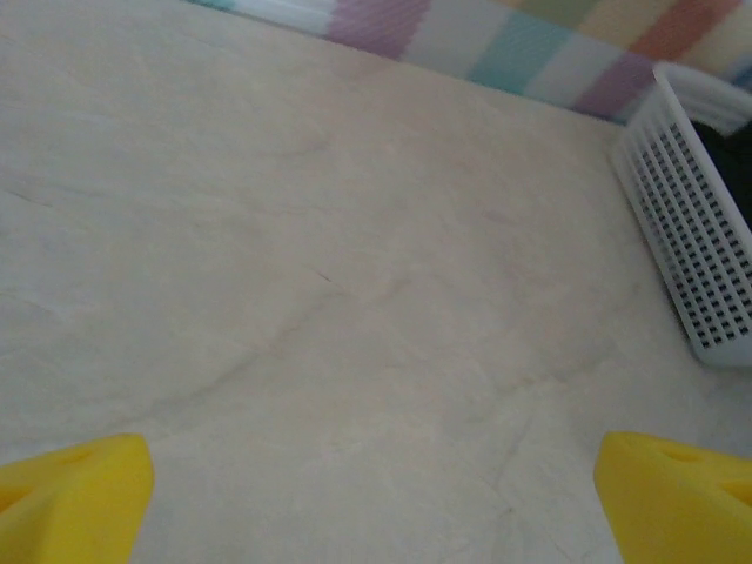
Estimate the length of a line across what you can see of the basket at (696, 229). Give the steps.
Real size ≈ 27.7 cm
Edge pixels: (681, 66), (681, 319)
Apparent size = 319 - 66 = 253 px
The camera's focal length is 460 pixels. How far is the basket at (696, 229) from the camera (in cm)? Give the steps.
Distance from the camera = focal length × real size / apparent size = 460 × 27.7 / 253 = 50.4 cm
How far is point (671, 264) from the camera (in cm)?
48.7
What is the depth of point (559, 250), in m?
0.45
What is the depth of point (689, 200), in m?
0.47
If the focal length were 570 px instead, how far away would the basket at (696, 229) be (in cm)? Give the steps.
Distance from the camera = focal length × real size / apparent size = 570 × 27.7 / 253 = 62.4 cm
